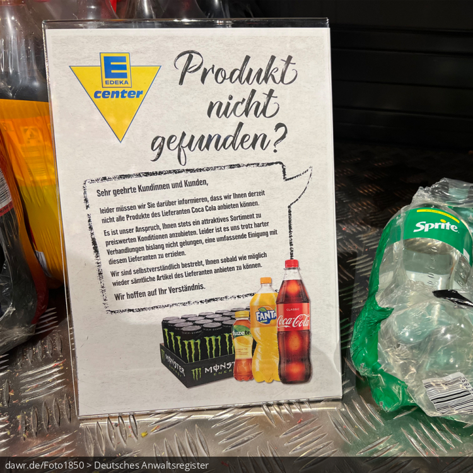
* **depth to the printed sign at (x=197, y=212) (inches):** 18.9
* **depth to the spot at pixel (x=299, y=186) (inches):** 19.2
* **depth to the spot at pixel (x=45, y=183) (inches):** 23.3
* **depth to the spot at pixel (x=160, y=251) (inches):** 19.0
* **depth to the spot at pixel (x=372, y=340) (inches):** 20.2
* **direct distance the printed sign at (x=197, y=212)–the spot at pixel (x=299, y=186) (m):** 0.080
